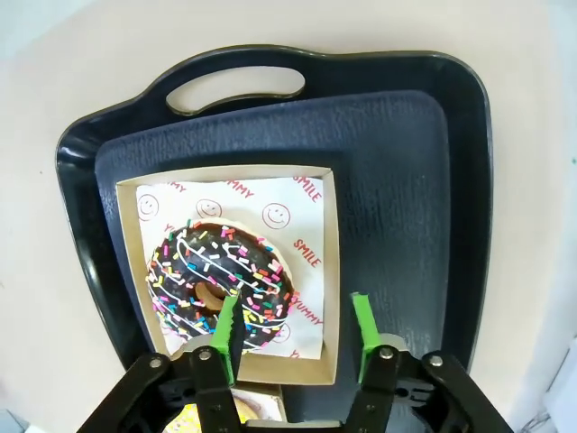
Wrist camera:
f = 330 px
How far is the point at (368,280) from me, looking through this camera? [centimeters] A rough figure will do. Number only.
21
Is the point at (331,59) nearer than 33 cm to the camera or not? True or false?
True
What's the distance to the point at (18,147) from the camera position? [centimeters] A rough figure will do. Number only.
23
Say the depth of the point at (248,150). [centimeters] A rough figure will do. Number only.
20
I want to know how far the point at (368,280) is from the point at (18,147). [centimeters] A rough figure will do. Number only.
33
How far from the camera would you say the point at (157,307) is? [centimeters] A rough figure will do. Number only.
20
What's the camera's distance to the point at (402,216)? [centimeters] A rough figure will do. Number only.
20
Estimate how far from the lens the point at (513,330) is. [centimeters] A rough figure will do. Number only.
22
